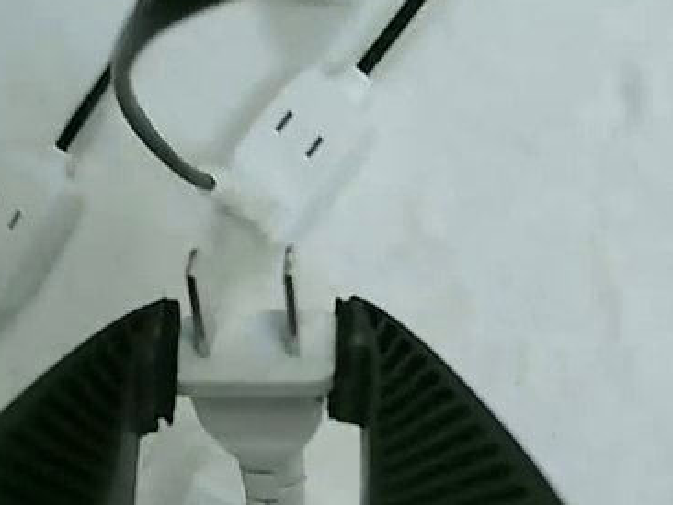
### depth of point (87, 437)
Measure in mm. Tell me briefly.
The distance between the lens and point (87, 437) is 98 millimeters.

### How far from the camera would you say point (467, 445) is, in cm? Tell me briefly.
Point (467, 445) appears at a camera distance of 10.1 centimeters.

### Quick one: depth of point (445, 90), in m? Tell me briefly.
Point (445, 90) is at a depth of 0.251 meters.

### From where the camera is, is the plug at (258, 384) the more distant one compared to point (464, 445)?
Yes.

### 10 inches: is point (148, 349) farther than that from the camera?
No.

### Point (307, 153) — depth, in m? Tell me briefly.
Relative to the camera, point (307, 153) sits at a depth of 0.252 meters.

